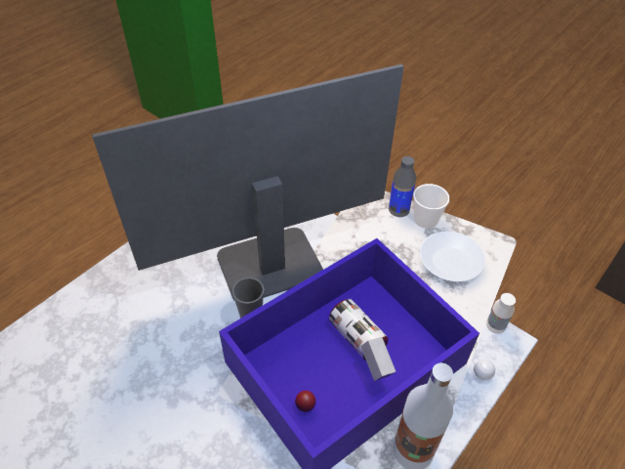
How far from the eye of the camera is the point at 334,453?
1013 millimetres

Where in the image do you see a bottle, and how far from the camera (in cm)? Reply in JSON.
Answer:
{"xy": [402, 189], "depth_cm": 140.2}

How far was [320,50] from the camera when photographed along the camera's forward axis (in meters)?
3.722

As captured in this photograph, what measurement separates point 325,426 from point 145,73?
8.026 feet

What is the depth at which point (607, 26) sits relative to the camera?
3.969 metres

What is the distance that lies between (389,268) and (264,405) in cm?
39.9

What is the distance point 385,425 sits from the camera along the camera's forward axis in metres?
1.107

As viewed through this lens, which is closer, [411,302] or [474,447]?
[411,302]

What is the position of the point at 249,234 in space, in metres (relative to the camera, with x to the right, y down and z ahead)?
(-0.136, 0.001, 1.258)

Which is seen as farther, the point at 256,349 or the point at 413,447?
the point at 256,349

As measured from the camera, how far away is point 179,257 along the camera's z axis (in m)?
1.222

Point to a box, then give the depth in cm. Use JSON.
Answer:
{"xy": [378, 359], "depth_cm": 110.2}

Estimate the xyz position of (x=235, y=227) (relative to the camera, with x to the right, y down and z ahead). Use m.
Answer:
(-0.161, -0.015, 1.223)

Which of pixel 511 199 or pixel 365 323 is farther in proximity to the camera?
pixel 511 199

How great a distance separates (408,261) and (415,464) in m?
0.491

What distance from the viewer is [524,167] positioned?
3.011 m

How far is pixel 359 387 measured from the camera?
3.815 feet

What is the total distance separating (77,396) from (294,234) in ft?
1.950

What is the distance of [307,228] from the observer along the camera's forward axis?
1447 millimetres
